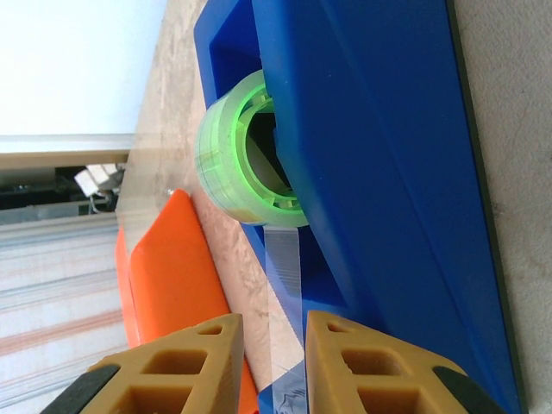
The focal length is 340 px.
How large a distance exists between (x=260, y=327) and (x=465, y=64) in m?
0.21

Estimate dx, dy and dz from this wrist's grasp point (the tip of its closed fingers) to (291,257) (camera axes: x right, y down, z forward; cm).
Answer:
(0.4, -1.9, 0.1)

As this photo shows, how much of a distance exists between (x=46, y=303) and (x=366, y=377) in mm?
927

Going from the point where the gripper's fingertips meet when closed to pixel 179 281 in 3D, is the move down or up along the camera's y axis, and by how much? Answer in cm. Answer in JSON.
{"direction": "down", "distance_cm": 3.2}

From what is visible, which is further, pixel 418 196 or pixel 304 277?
pixel 304 277

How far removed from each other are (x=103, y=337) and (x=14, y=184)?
307.4cm

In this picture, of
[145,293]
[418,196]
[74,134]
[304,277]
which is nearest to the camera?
[418,196]

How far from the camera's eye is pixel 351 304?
8.8 cm

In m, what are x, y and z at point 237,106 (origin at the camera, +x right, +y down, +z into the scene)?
(-0.009, -0.024, 0.082)

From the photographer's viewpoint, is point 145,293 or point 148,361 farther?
point 145,293

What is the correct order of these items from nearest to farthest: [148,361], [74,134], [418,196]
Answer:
[148,361]
[418,196]
[74,134]

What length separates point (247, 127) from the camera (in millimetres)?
83

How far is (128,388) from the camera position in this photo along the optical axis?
0.06 meters

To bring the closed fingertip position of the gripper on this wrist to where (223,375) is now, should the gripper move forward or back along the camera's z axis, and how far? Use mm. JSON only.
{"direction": "back", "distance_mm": 28}

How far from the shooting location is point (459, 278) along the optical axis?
93 mm

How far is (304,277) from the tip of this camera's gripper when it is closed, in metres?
0.03

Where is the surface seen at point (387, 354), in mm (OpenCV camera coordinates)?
(24, 31, 71)

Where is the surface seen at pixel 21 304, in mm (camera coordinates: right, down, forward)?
(-571, 224, 761)

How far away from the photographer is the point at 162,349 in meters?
0.07

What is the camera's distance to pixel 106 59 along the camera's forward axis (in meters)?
0.45

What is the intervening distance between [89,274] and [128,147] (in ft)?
1.20

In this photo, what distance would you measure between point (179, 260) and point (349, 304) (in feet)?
0.77

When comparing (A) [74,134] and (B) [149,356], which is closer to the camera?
(B) [149,356]

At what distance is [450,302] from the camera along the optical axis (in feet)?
0.30

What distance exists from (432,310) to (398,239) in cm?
2.2

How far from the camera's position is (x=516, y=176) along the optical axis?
0.10 m

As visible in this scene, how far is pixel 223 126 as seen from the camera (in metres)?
0.08
